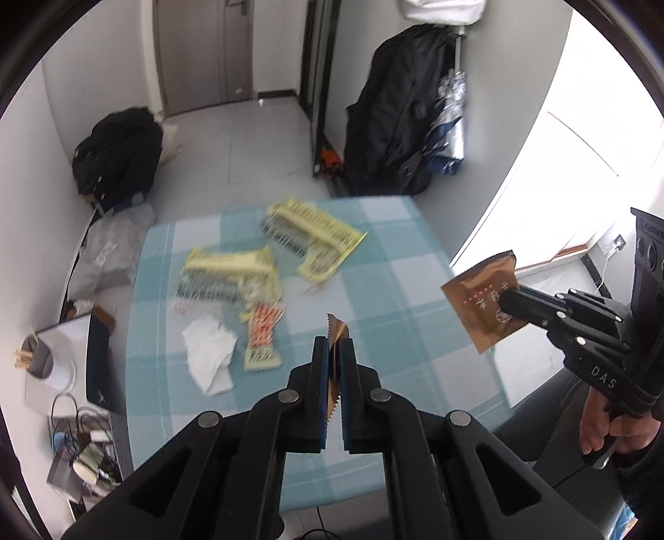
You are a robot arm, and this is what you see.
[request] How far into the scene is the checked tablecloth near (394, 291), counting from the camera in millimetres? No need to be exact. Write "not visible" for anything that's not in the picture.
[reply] 313 mm
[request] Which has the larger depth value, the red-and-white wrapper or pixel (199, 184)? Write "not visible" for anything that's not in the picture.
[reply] pixel (199, 184)
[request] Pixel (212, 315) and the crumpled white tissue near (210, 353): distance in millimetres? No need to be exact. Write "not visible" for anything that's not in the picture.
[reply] 46 mm
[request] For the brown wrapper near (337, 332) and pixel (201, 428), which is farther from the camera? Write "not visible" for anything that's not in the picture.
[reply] the brown wrapper near (337, 332)
